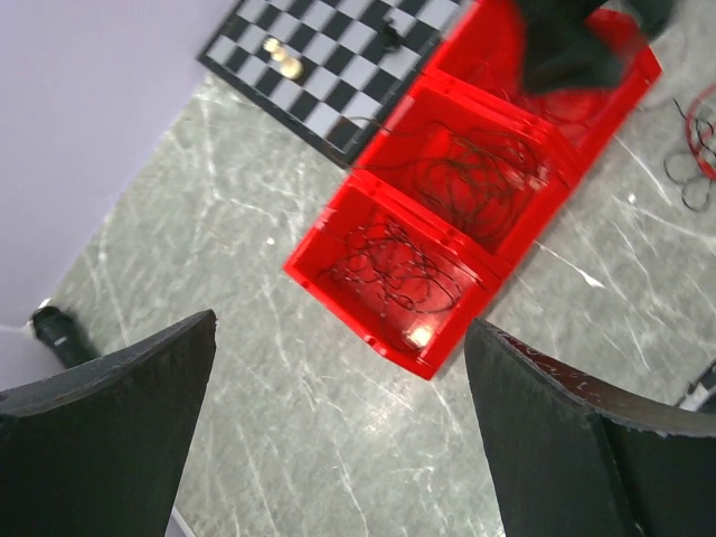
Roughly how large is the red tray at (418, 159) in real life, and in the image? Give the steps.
Actual span: about 18.0 cm
Edge pixels: (397, 108), (550, 219)
Apparent span = sqrt((550 - 397)^2 + (219 - 108)^2) = 189 px
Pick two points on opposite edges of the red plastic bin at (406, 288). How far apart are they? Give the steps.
Actual span: about 11.8 cm
Edge pixels: (352, 329), (429, 226)
Apparent span = sqrt((429 - 352)^2 + (329 - 226)^2) = 129 px
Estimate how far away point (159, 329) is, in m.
0.591
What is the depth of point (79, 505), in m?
0.078
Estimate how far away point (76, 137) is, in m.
0.581
